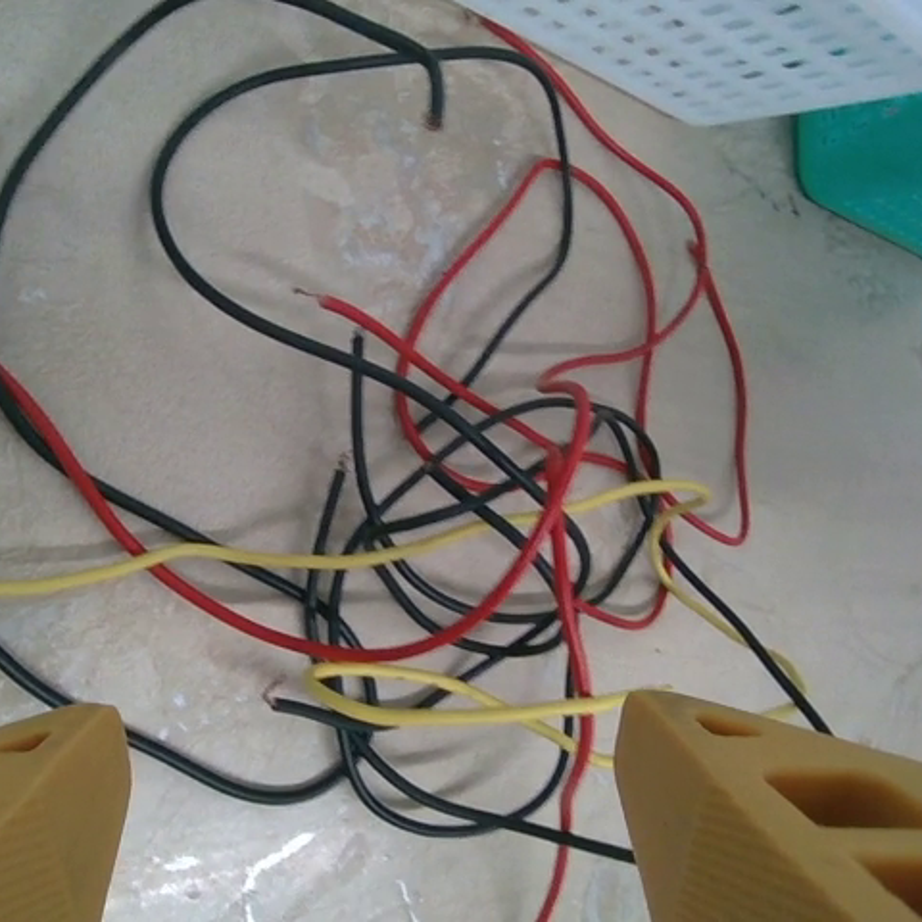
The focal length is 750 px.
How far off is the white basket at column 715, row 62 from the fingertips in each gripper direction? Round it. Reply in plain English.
11 cm to the right, 8 cm up and 20 cm forward in the gripper frame.
